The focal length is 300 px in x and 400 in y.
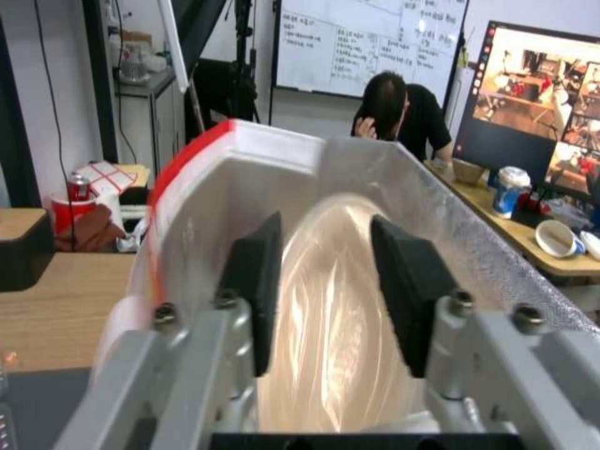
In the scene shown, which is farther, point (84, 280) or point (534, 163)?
point (534, 163)

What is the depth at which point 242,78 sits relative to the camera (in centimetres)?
182.8

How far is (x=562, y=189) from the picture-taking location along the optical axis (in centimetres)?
100.8

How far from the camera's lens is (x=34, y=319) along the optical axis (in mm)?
494

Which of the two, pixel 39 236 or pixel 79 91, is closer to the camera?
pixel 39 236

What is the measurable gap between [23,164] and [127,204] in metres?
0.392

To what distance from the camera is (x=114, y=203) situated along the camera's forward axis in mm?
1002

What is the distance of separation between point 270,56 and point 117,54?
1.178 meters

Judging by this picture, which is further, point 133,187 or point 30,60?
point 133,187

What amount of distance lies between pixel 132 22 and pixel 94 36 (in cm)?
125.5

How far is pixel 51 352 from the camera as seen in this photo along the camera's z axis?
452 millimetres

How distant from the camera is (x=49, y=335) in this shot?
0.476 m

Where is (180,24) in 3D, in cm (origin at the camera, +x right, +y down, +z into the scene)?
(-39.9, -51.7, 99.3)

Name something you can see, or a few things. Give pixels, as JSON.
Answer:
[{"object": "round container", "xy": [337, 312]}]

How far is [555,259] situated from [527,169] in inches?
9.68

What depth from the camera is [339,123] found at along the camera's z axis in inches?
117.09

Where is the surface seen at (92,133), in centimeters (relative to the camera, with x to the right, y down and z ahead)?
(-79.3, -28.3, 114.4)

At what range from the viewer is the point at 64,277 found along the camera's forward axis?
575 mm
